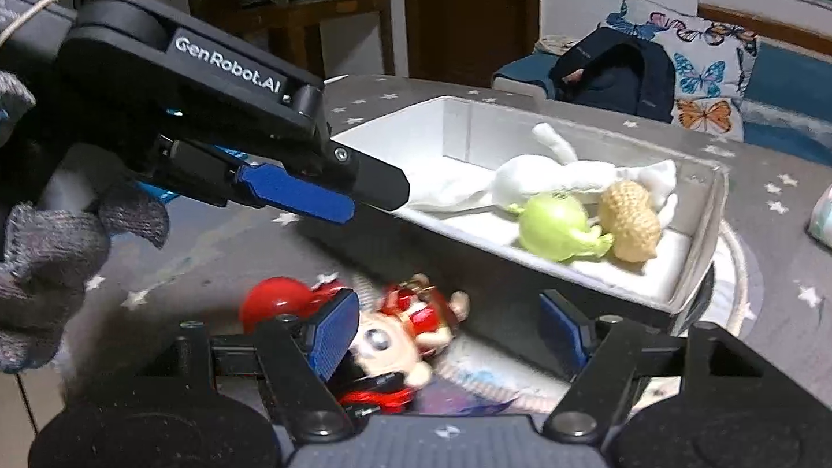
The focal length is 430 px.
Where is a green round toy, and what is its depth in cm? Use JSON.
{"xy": [554, 230], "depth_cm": 27.0}
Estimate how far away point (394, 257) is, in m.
0.26
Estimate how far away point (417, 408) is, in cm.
20.4
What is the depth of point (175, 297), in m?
0.28
